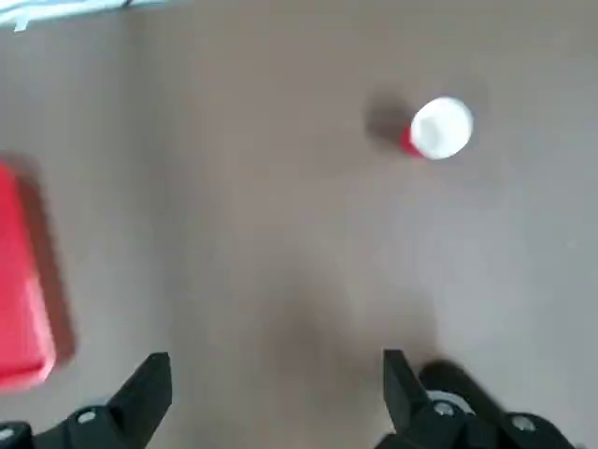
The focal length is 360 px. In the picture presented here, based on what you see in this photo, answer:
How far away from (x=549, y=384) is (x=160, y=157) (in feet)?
2.413

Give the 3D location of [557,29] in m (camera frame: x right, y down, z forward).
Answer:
(0.403, -0.308, 0.564)

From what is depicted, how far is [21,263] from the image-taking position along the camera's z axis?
1.904ft

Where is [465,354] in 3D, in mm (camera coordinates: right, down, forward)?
(270, 210, 586)

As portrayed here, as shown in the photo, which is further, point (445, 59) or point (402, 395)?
point (445, 59)

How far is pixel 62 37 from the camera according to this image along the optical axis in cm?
58.1

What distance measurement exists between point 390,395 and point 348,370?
0.495 metres

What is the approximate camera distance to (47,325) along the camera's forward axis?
0.585 metres

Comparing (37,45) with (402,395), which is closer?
(402,395)

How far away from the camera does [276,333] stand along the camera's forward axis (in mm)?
590

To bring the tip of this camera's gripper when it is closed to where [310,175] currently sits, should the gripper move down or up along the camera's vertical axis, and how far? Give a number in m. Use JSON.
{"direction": "up", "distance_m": 0.136}

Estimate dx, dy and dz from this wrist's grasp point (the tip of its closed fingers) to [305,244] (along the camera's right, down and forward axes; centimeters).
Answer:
(1.6, -2.5, 43.0)

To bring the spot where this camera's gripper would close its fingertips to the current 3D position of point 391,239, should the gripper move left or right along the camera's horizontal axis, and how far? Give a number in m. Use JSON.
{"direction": "right", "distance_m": 0.155}

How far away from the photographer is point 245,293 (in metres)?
0.588

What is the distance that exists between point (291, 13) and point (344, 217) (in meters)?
0.337

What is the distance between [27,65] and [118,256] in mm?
340

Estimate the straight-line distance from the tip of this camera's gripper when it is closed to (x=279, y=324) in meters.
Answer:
0.447

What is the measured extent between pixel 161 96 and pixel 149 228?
214mm

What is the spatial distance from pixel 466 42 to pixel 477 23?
0.034 meters

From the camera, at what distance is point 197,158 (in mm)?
584

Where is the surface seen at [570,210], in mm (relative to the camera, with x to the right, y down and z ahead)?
(435, -26, 578)

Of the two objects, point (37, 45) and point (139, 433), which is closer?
point (139, 433)

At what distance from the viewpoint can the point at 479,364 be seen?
587 mm

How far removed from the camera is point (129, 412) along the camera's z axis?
0.109 metres

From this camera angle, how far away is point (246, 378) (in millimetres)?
591
